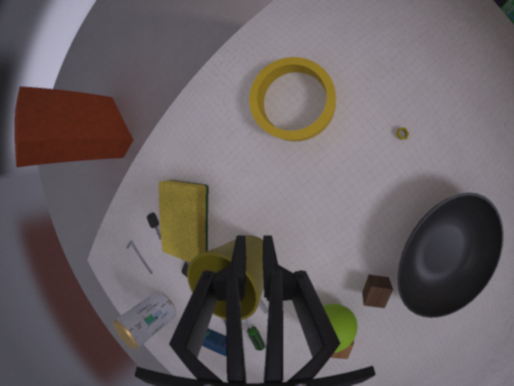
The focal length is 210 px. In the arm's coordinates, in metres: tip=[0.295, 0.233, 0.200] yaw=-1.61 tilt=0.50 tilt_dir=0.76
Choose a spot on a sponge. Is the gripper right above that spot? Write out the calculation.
Sponge: at (183, 218)
Where the gripper would land: (285, 214)
Gap right in the image ~ -0.134 m
Gap up in the image ~ -0.012 m
Image right, in the arm's axes = (cos(yaw), sin(yaw)) = (cos(-1.61), sin(-1.61)) = (-0.039, -0.999)
Image up, in the arm's axes = (-sin(yaw), cos(yaw)) = (0.999, -0.039)
Move = gap right * image right + gap up * image up = -0.134 * (-0.039, -0.999) + (-0.012) * (0.999, -0.039) = (-0.007, 0.134) m
Goal = tip + move = (0.295, 0.233) + (-0.007, 0.134) = (0.288, 0.367) m
Length of the move = sqrt((-0.007)**2 + 0.134**2) = 0.134 m
Lined up (within 0.02 m)? 0.134 >= 0.02, so no
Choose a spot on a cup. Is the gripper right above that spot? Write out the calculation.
Cup: at (221, 263)
Where the gripper would land: (285, 214)
Gap right in the image ~ -0.075 m
Gap up in the image ~ -0.065 m
Image right, in the arm's axes = (cos(yaw), sin(yaw)) = (cos(-1.61), sin(-1.61)) = (-0.039, -0.999)
Image up, in the arm's axes = (-sin(yaw), cos(yaw)) = (0.999, -0.039)
Move = gap right * image right + gap up * image up = -0.075 * (-0.039, -0.999) + (-0.065) * (0.999, -0.039) = (-0.062, 0.077) m
Goal = tip + move = (0.295, 0.233) + (-0.062, 0.077) = (0.233, 0.310) m
Length of the move = sqrt((-0.062)**2 + 0.077**2) = 0.099 m
Lined up (within 0.02 m)? 0.099 >= 0.02, so no
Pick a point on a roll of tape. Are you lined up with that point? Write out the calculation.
Roll of tape: at (279, 71)
Where the gripper would land: (285, 214)
Gap right in the image ~ -0.005 m
Gap up in the image ~ 0.169 m
Image right, in the arm's axes = (cos(yaw), sin(yaw)) = (cos(-1.61), sin(-1.61)) = (-0.039, -0.999)
Image up, in the arm's axes = (-sin(yaw), cos(yaw)) = (0.999, -0.039)
Move = gap right * image right + gap up * image up = -0.005 * (-0.039, -0.999) + 0.169 * (0.999, -0.039) = (0.169, -0.002) m
Goal = tip + move = (0.295, 0.233) + (0.169, -0.002) = (0.464, 0.231) m
Length of the move = sqrt(0.169**2 + (-0.002)**2) = 0.169 m
Lined up (within 0.02 m)? 0.169 >= 0.02, so no
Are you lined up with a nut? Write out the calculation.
Nut: at (405, 133)
Where the gripper would land: (285, 214)
Gap right in the image ~ 0.139 m
Gap up in the image ~ 0.101 m
Image right, in the arm's axes = (cos(yaw), sin(yaw)) = (cos(-1.61), sin(-1.61)) = (-0.039, -0.999)
Image up, in the arm's axes = (-sin(yaw), cos(yaw)) = (0.999, -0.039)
Move = gap right * image right + gap up * image up = 0.139 * (-0.039, -0.999) + 0.101 * (0.999, -0.039) = (0.095, -0.143) m
Goal = tip + move = (0.295, 0.233) + (0.095, -0.143) = (0.390, 0.090) m
Length of the move = sqrt(0.095**2 + (-0.143)**2) = 0.172 m
Lined up (within 0.02 m)? 0.172 >= 0.02, so no
